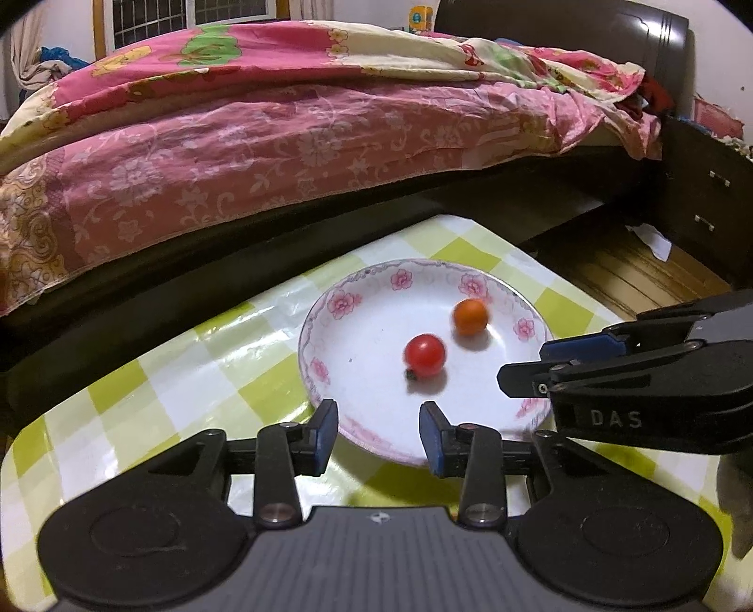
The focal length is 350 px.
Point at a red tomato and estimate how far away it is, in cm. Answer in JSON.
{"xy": [424, 356], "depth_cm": 22.8}
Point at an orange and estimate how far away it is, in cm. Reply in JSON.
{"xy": [469, 315], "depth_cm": 25.4}
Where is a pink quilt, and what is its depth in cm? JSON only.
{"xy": [189, 130], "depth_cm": 22.0}
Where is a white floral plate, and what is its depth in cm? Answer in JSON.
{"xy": [356, 332], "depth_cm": 27.0}
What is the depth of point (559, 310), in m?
0.298
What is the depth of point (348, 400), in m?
0.224
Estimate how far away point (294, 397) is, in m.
0.238
